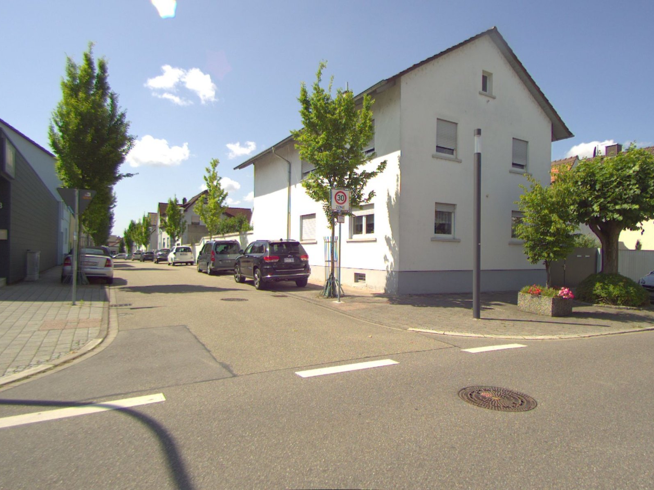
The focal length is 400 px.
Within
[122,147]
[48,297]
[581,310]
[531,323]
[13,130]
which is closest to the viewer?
[531,323]

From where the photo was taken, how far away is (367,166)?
1458cm

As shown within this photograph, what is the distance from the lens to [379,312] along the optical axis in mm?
10259

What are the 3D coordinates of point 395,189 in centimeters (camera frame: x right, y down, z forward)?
(226, -175, 1322)

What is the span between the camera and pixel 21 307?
9489mm

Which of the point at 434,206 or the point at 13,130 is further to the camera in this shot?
the point at 13,130

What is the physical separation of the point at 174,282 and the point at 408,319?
1033 cm

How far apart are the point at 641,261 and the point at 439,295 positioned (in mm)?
15595

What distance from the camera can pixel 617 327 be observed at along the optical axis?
373 inches

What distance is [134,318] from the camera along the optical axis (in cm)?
856

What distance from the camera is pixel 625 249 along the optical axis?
68.0 feet

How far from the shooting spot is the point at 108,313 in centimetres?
931

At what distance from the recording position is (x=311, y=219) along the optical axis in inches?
734

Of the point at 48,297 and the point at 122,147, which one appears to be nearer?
the point at 48,297

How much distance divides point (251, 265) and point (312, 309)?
17.5ft

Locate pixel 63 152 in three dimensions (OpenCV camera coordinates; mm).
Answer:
(-8896, -3025, 13863)

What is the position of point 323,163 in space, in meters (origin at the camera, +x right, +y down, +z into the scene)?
(-0.10, -2.28, 11.67)

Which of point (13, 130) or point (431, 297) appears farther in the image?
point (13, 130)

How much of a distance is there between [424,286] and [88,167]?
12.2m

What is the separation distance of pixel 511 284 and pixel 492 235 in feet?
7.35

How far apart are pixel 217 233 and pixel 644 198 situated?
31.2m

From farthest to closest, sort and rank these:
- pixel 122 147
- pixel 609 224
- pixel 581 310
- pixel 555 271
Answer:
pixel 555 271
pixel 122 147
pixel 609 224
pixel 581 310

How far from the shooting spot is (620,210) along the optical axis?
39.7 ft
